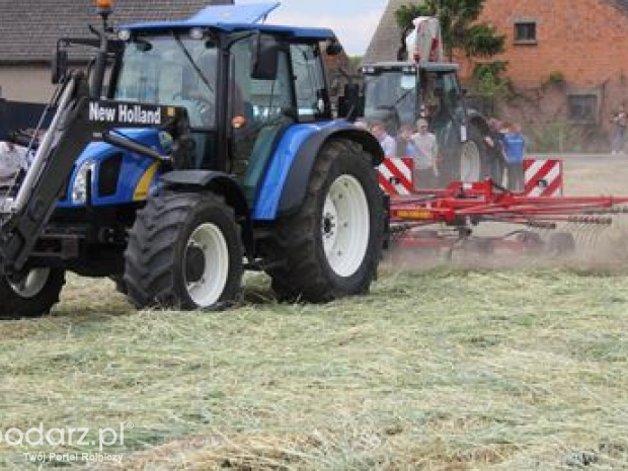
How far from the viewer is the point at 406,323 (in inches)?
370

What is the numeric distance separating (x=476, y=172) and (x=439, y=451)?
1341cm

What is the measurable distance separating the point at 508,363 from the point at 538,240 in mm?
6077

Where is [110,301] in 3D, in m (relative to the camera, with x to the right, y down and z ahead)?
(-1.62, 0.53, 11.26)

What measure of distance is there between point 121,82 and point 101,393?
4.07 m

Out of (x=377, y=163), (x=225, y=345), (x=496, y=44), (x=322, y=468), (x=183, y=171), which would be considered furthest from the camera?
(x=496, y=44)

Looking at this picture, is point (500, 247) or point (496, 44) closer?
point (500, 247)

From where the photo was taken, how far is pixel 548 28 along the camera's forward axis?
4761 centimetres

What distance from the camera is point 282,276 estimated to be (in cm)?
1070

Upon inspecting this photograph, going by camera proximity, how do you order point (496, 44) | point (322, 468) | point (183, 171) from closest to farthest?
point (322, 468) < point (183, 171) < point (496, 44)

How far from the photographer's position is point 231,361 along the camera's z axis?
7.85 m

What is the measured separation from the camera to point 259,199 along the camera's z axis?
34.4ft

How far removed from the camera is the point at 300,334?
8.98 metres

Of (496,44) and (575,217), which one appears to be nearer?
(575,217)

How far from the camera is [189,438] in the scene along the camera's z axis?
6058 mm

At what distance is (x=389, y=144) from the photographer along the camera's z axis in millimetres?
17519

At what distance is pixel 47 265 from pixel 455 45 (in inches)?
1419

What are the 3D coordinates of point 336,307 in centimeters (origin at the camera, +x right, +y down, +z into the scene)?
(17, 53, 1035)

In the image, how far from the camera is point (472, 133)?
18.8 m

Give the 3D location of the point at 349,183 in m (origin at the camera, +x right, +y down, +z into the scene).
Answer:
(0.29, -0.42, 11.40)

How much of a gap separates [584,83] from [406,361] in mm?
40755

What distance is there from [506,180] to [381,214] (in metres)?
8.55

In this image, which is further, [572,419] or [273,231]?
[273,231]
